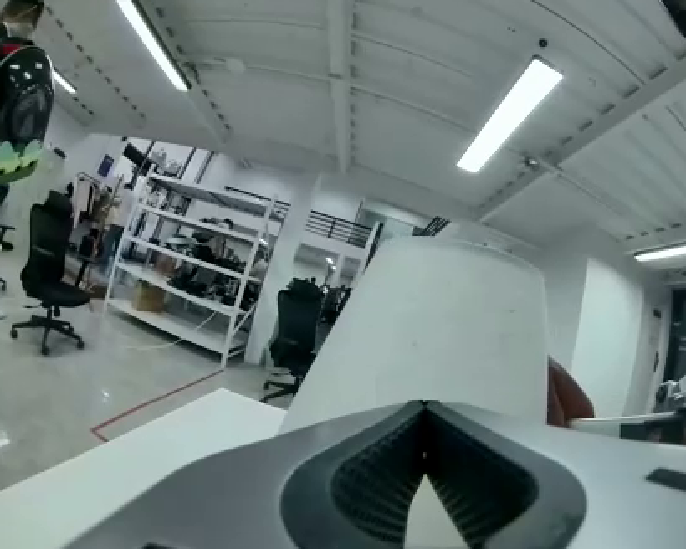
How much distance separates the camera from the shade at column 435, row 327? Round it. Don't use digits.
thirteen centimetres
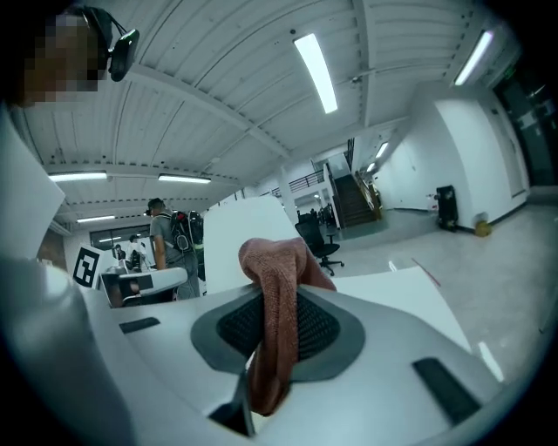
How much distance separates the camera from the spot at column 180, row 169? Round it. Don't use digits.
two hundred fifty-nine centimetres
